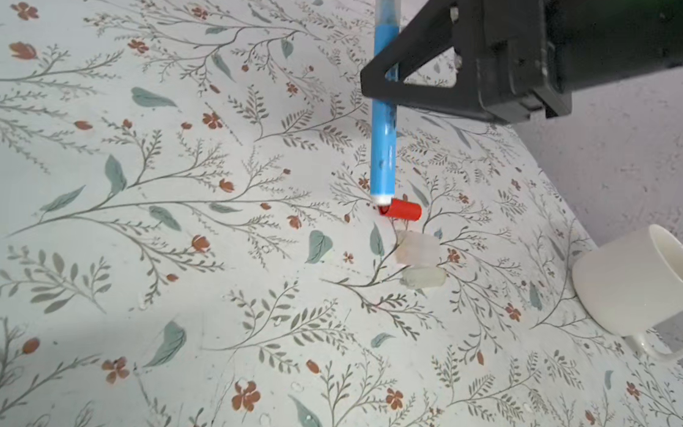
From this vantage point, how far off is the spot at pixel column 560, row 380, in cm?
37.4 centimetres
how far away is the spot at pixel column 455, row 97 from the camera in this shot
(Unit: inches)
8.5 inches
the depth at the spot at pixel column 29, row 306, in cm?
18.9 centimetres
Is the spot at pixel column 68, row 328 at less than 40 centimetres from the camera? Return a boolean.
true
